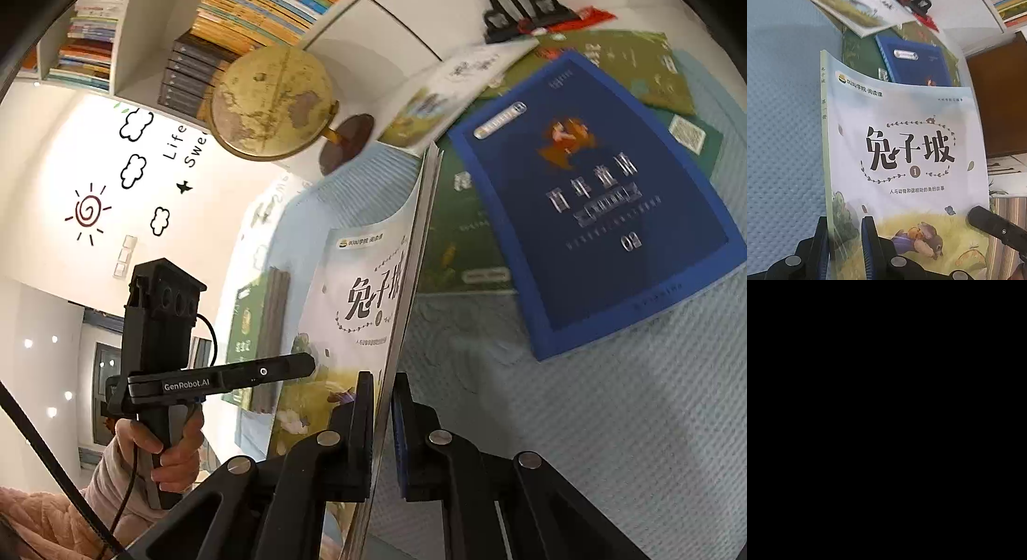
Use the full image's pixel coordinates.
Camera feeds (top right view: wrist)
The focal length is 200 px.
1. What distance is the pale picture book seen at <906, 155> from the camera at? Reply in plain English.
I'd say 16.8 centimeters.
2. Measure how far the spot at <783, 82> and the white picture book seen at <846, 0> are from each other. Reply in plain English.
About 19.1 centimeters, straight-line.
3. the depth at the spot at <813, 122>? Reply in plain English.
18.9 centimeters, roughly.
4. More than 50 centimeters between the camera and the white picture book seen at <846, 0>? Yes or no?
No
5. How much distance separates the camera from the spot at <993, 221>? Reply in plain English.
15.9 centimeters or so.
6. In terms of depth, which comes first from the camera: the spot at <1005, 140> or the spot at <783, 82>? Reply in plain English.
The spot at <783, 82> sits closer.
7. Where along the depth axis is the spot at <747, 157>, counting from the camera? Reply in plain English.
The spot at <747, 157> sits about 13.9 centimeters away.
